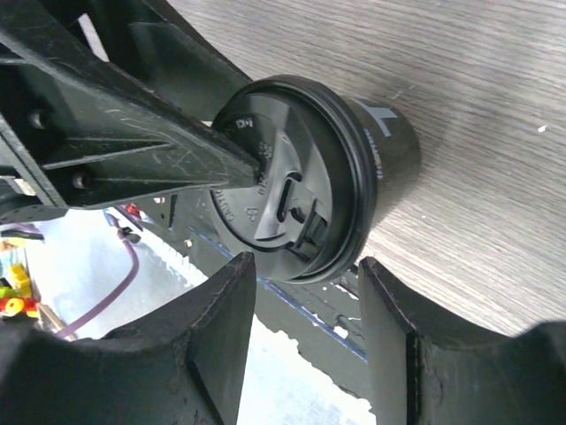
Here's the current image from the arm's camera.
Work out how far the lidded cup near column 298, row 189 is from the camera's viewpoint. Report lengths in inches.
5.9

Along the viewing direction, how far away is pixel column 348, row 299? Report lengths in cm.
28.2

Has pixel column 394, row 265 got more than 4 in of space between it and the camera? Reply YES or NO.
YES

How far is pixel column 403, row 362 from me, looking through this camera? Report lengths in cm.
7.3

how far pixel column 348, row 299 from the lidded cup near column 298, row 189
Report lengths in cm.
15.7

